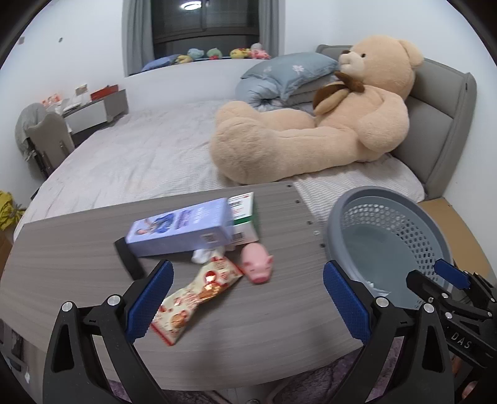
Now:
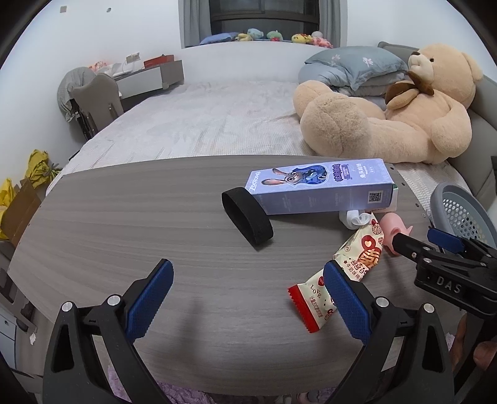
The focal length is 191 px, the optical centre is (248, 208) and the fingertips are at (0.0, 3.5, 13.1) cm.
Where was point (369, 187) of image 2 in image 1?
[198, 232]
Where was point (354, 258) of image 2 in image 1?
[197, 291]
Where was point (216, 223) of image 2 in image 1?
[118, 264]
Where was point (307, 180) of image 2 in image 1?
[159, 229]
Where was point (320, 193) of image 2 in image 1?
[166, 240]
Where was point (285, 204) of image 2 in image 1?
[149, 249]
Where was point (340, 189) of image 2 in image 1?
[178, 236]
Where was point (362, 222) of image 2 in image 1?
[202, 261]
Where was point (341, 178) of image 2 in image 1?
[181, 225]
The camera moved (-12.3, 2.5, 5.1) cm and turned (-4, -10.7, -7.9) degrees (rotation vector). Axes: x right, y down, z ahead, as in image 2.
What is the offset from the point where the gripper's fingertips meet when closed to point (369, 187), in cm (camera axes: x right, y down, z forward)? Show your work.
Same point in image 1: (198, 232)
Lens distortion: too large to triangulate
Estimated depth: about 14.3 cm
Right of the camera: about 10.6 cm
Down from the camera: about -1.8 cm
Offset = (right, down, depth) - fingertips = (10.6, -1.8, 14.3) - (0.0, 3.5, 13.1) = (10.6, -5.3, 1.2) cm
Between the fingers? no
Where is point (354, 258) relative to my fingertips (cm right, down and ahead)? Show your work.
Same point in image 1: (197, 291)
Lens distortion: too large to triangulate
Estimated depth: about 14.6 cm
Right of the camera: about 9.3 cm
Down from the camera: about 4.4 cm
Offset = (right, down, depth) - fingertips = (9.3, 4.4, 14.6) - (0.0, 3.5, 13.1) = (9.3, 0.9, 1.5) cm
Between the fingers? no
